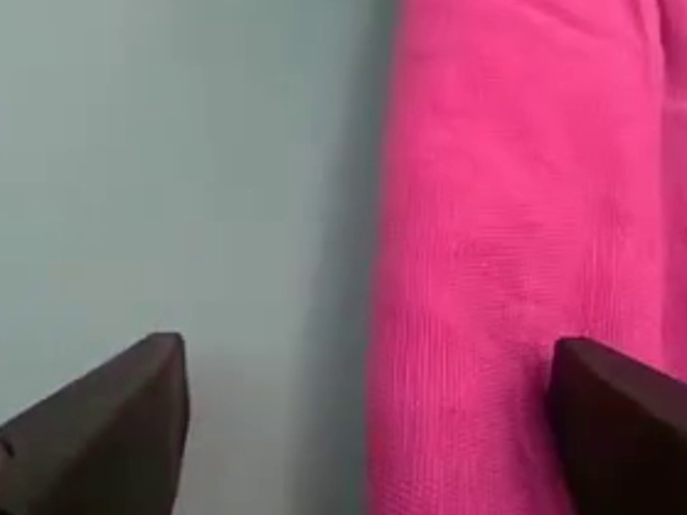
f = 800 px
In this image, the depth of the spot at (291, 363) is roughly 118 millimetres.
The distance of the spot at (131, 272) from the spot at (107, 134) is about 27 millimetres.
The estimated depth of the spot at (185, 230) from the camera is 126 millimetres.
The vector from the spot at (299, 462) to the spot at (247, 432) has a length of 8 millimetres.
